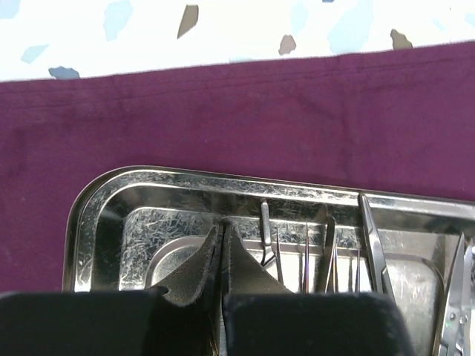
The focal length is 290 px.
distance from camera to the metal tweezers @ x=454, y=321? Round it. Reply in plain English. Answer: Roughly 16 centimetres.
